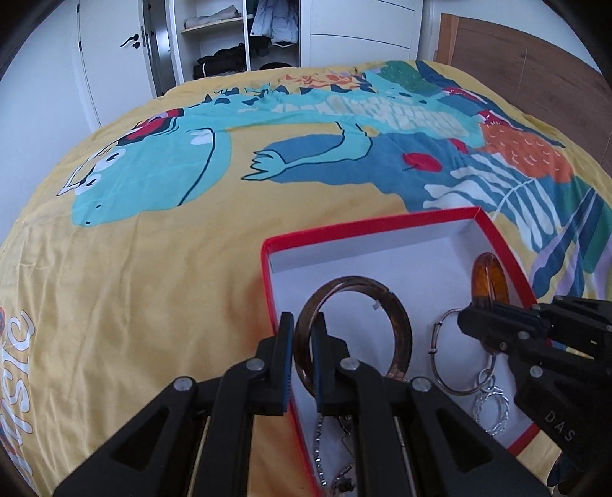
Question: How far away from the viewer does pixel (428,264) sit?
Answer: Depth: 182 mm.

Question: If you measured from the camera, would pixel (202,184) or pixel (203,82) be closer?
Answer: Looks like pixel (202,184).

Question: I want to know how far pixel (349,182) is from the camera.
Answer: The camera is 246 mm from pixel (349,182).

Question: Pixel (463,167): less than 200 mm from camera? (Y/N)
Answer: N.

